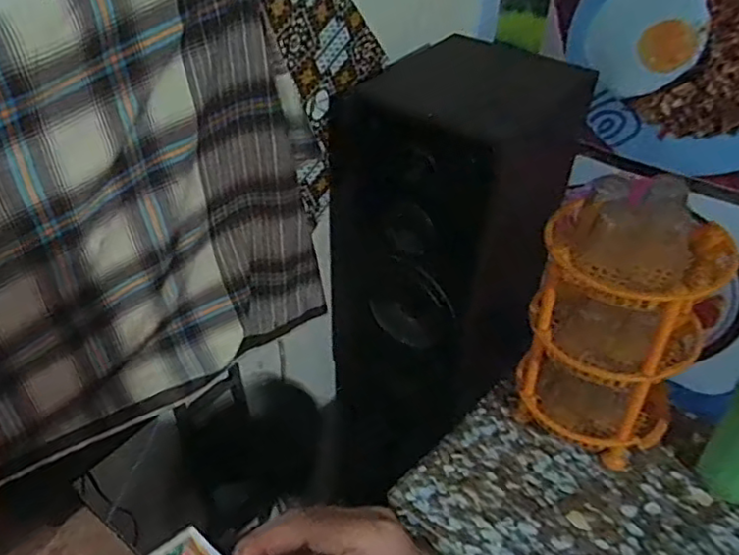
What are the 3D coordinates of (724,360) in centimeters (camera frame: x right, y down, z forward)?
(69.3, 16.8, 135.9)

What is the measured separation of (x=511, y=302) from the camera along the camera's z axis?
1029mm

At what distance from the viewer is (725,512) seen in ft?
3.156

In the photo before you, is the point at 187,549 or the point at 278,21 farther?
the point at 278,21

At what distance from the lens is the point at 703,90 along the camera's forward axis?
1136 mm

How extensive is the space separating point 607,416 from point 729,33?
61.4 centimetres

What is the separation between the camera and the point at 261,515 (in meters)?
1.258

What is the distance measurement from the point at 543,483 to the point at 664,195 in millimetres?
440

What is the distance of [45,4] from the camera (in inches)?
20.49

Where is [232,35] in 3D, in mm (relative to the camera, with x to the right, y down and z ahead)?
(-150, -256, 696)

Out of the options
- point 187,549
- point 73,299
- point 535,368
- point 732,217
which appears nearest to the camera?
point 187,549

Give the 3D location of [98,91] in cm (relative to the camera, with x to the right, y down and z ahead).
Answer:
(-25.3, -17.2, 58.9)

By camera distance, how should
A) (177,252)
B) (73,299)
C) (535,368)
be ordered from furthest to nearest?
(535,368), (177,252), (73,299)

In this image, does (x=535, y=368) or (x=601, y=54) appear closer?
(x=535, y=368)

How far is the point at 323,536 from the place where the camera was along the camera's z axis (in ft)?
1.137

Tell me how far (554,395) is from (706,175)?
50.9 cm

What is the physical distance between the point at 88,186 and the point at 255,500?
0.839 meters

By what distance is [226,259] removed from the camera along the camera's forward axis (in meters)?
0.834

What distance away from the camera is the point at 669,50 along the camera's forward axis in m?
1.080

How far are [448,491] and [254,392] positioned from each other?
43.8 cm

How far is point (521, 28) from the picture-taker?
1266mm

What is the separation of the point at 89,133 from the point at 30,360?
0.814 ft
